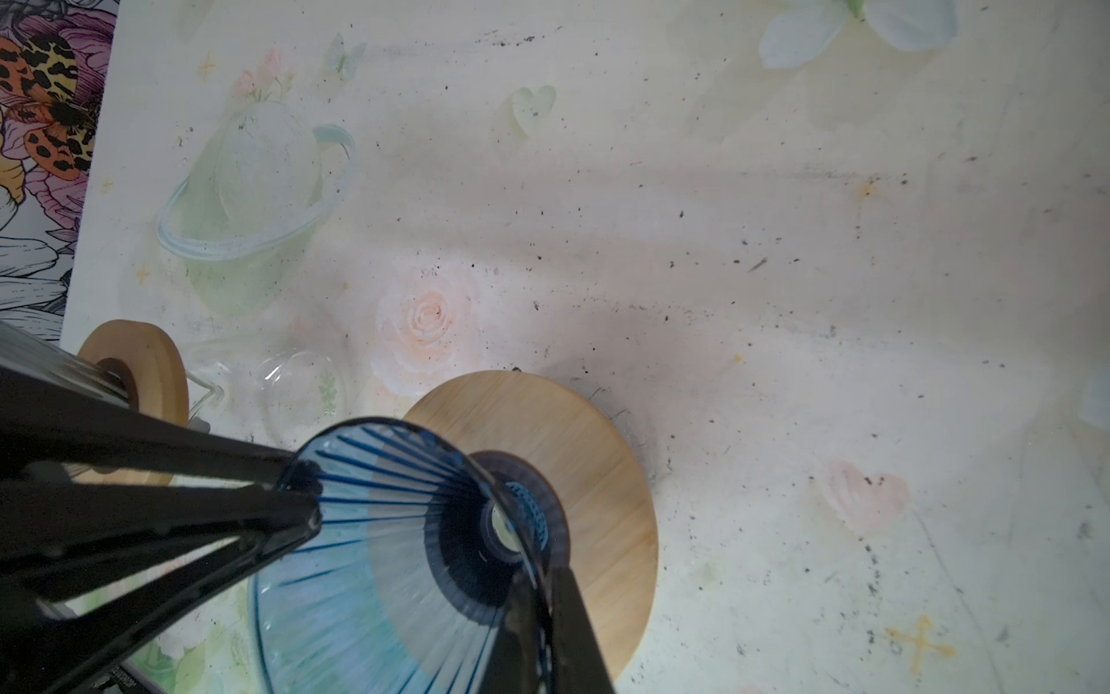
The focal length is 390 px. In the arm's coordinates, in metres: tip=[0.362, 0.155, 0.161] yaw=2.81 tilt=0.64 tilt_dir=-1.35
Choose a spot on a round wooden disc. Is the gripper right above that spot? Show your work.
Round wooden disc: pixel (514, 413)
Spot straight below the gripper: (586, 529)
Offset right in the image ~ -0.027 m
Offset up in the image ~ 0.037 m
Image right, in the arm's axes = (cos(yaw), sin(yaw)) = (cos(2.81), sin(2.81)) = (-0.946, 0.326)
Image up, in the arm's axes = (-sin(yaw), cos(yaw)) = (-0.326, -0.946)
Move = offset right * image right + offset up * image up = -0.027 * (-0.946, 0.326) + 0.037 * (-0.326, -0.946) = (0.013, -0.044) m
New position = tip + move = (0.362, 0.155) + (0.013, -0.044) = (0.375, 0.111) m
Length of the move = sqrt(0.013**2 + (-0.044)**2) = 0.046 m
Lined up (within 0.02 m)? 0.046 >= 0.02, so no
